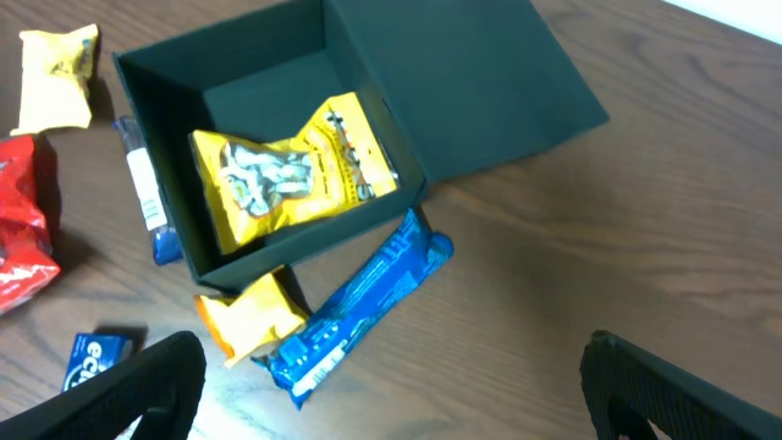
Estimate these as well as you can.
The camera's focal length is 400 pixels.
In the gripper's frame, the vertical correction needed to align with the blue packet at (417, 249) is 85 millimeters down.
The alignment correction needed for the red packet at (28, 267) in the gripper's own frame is 270 millimeters left and 84 millimeters down.
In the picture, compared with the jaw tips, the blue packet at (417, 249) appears higher.
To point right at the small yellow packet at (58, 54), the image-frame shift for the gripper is up.
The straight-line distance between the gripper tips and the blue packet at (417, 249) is 227 millimeters.
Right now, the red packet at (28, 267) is 335 millimeters from the gripper tips.
